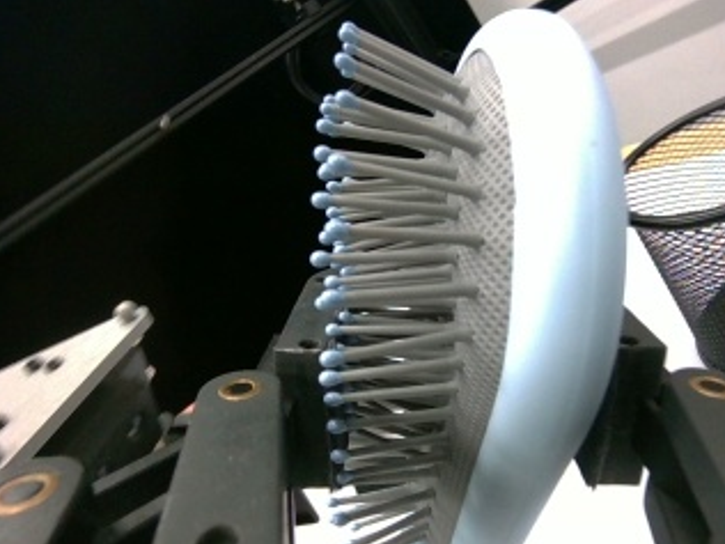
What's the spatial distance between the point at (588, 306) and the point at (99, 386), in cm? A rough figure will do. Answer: It comes to 15cm.
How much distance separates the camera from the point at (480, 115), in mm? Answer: 73mm, roughly.
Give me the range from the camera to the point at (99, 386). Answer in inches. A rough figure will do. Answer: Roughly 6in from the viewpoint.
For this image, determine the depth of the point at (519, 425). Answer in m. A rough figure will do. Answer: Around 0.06m.
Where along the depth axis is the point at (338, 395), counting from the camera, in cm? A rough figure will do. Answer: It's roughly 8cm from the lens.
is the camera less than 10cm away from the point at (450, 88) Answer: yes
